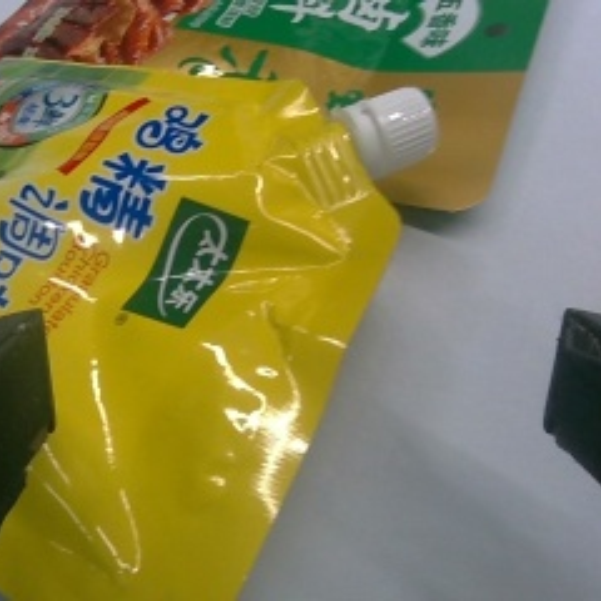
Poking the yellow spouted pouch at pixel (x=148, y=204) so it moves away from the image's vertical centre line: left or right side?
Right.
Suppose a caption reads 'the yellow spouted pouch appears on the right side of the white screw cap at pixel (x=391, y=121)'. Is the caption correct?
No.
